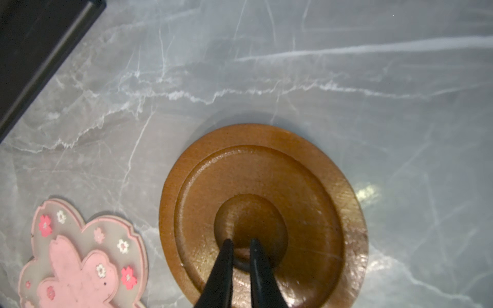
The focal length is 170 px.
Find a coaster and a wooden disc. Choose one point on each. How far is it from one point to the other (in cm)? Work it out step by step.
Coaster: at (86, 268), depth ≈ 13.6 cm
Wooden disc: at (252, 183), depth ≈ 9.3 cm
Offset in the image plane ≈ 14.6 cm
Depth offset = 13.6 − 9.3 = 4.3 cm
Total distance = √(offset in the image plane² + depth offset²) = √(14.6² + 4.3²) = 15.2 cm
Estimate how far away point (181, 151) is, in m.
0.111
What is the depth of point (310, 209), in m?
0.085
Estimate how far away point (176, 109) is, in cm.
11.1
